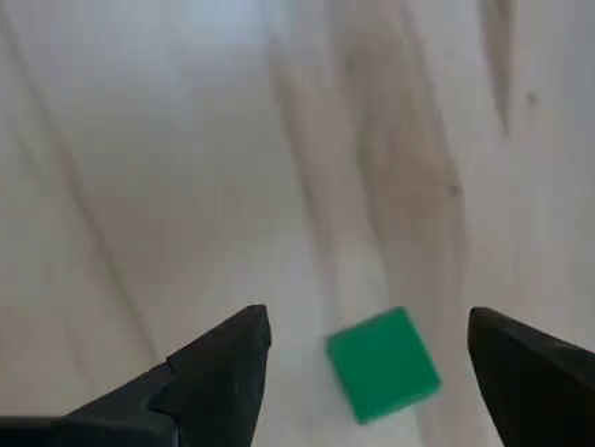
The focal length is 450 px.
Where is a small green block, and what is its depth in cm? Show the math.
Position in the image: (384, 365)
Edges: (340, 383), (425, 346)
Size in the image = √((425 − 340)² + (383 − 346)²) = 93 px
Real size ≈ 3.3 cm
Distance = focal length × real size / size in the image = 450 × 3.3 / 93 = 16.0 cm
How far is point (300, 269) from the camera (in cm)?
14.4
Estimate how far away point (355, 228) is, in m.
0.144
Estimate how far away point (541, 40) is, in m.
0.139
